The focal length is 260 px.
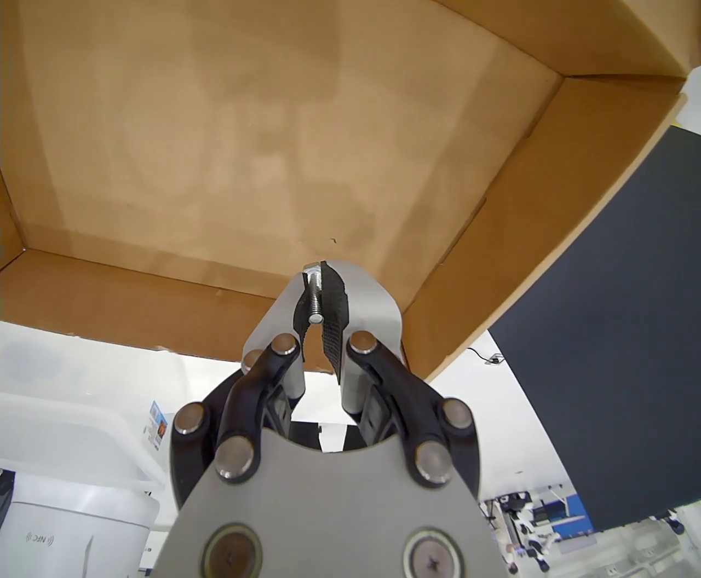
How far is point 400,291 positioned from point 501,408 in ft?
8.746

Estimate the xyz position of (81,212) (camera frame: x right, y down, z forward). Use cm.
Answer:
(-16.7, -4.5, 16.8)

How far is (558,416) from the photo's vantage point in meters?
0.656

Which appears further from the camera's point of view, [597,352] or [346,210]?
[597,352]

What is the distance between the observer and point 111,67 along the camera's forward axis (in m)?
0.120

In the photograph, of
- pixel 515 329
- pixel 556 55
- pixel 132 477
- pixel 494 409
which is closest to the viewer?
pixel 556 55

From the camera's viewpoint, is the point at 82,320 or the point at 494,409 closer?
the point at 82,320

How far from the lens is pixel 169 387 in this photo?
25.0 cm

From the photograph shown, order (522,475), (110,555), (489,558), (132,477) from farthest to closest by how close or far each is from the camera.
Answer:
(522,475) > (110,555) > (132,477) > (489,558)

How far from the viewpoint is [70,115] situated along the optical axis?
0.132 m

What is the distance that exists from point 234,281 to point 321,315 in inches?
4.46

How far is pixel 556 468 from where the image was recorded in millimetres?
3834

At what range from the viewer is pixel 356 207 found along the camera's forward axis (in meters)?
0.172

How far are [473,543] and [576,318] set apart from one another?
0.888 meters

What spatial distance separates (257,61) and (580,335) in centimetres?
90.1

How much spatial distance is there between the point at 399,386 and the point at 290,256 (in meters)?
0.142

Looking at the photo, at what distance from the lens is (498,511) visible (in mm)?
4358

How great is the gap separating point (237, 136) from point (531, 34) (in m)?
0.146

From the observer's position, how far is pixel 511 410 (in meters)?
2.249

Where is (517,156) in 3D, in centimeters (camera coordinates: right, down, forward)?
(10.6, -7.2, 14.5)

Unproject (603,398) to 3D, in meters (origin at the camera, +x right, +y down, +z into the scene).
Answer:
(0.637, 0.280, 0.562)

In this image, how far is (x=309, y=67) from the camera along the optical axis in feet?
0.406

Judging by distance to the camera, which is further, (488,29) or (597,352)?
(597,352)
